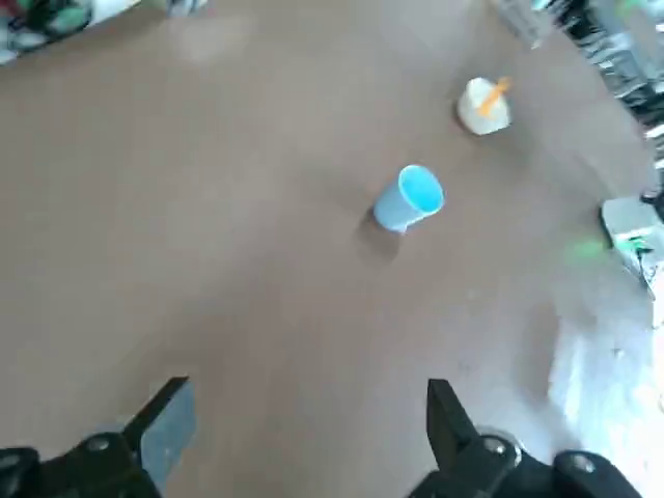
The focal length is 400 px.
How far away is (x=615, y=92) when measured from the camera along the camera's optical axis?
1418mm

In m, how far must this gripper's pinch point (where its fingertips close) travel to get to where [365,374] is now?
0.38

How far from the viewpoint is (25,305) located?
1.194ft

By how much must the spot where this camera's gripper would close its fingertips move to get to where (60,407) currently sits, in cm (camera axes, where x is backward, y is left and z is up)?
(-19.7, 23.3, -8.4)

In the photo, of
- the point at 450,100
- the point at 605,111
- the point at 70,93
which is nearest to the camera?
the point at 70,93

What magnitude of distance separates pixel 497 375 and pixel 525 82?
32.16 inches

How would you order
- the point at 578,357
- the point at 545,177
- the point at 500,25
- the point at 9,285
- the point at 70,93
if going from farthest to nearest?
1. the point at 500,25
2. the point at 545,177
3. the point at 578,357
4. the point at 70,93
5. the point at 9,285

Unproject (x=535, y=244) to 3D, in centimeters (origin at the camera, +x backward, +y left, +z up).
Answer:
(-83.2, -42.0, 2.2)

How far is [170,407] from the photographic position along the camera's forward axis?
12.2 centimetres

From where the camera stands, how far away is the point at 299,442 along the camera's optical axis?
0.45 meters

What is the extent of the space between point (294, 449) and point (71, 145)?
41.1 centimetres

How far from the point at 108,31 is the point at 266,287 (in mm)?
376

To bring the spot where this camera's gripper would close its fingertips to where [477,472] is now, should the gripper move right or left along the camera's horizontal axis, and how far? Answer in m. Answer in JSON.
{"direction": "right", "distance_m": 0.039}

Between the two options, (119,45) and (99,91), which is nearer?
(99,91)

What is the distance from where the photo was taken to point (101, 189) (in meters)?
0.43

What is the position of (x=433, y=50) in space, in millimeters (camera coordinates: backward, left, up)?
(-881, -219, 450)

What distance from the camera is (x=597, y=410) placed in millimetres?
750

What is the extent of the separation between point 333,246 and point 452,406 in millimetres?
450

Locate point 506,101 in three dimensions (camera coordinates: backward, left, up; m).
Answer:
(-0.978, -0.423, 0.376)

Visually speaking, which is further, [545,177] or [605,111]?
[605,111]

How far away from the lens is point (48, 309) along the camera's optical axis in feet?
1.22

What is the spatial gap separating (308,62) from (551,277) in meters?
0.63

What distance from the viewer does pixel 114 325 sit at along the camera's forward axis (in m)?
0.40

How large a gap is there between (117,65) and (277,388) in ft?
1.42

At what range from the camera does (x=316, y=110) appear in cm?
63.6

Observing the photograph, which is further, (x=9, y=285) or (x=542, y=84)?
(x=542, y=84)

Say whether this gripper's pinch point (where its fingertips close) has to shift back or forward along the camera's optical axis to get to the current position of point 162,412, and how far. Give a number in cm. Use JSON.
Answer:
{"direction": "back", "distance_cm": 4.0}
